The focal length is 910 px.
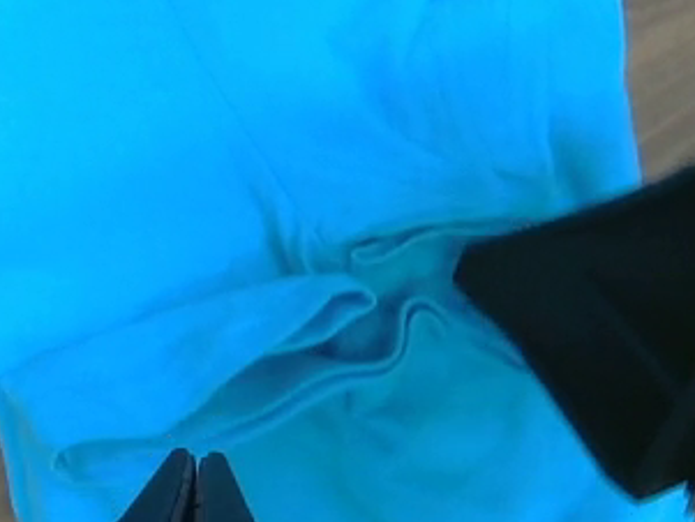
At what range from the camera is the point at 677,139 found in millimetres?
319

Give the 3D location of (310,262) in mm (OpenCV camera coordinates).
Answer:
(-10, 1, 247)

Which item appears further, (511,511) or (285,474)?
(511,511)

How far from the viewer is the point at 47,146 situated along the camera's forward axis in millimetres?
231

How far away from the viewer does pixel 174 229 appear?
0.794 ft

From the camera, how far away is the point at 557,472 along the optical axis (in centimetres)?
28.3

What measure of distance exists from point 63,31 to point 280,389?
11.0 centimetres

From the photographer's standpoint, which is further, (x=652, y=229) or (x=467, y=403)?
(x=467, y=403)

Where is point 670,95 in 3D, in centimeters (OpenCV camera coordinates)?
(10.5, -5.3, 32.0)

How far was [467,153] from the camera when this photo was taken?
0.271 meters

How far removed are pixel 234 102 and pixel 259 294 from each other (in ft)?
0.173

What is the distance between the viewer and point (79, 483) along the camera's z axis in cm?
21.5

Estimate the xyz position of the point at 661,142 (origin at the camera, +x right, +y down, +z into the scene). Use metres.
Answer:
(0.102, -0.038, 0.316)

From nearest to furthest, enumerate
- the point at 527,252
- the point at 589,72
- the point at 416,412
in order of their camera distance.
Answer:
1. the point at 527,252
2. the point at 416,412
3. the point at 589,72

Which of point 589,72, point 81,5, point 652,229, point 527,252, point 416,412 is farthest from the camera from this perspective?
point 589,72

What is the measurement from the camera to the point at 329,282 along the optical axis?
24.3cm

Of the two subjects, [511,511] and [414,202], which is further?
[511,511]

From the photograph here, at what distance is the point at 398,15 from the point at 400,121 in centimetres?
2.9

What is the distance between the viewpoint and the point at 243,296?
0.785 feet

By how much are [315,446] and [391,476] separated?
0.027 metres

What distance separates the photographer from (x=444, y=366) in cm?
26.2

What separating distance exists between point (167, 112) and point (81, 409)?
0.083 meters

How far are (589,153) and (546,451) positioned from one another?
0.093 metres
